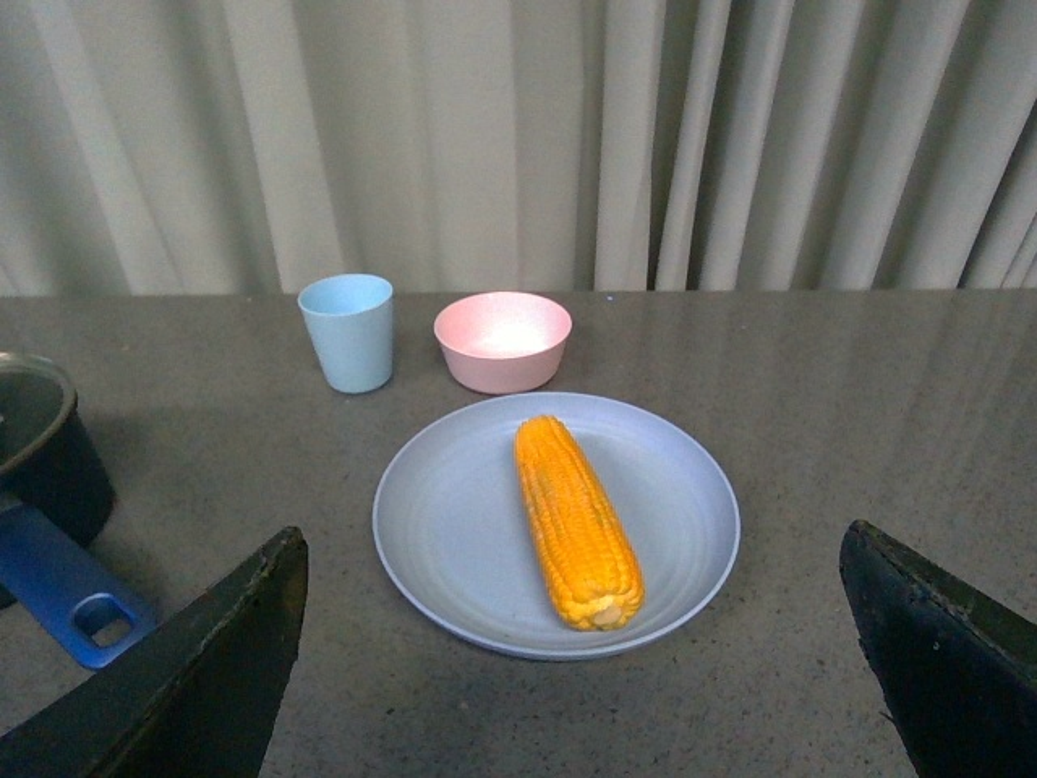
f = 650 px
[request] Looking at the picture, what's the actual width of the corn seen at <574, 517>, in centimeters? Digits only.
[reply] 4.8
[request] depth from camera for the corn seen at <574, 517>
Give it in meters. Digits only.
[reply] 0.356
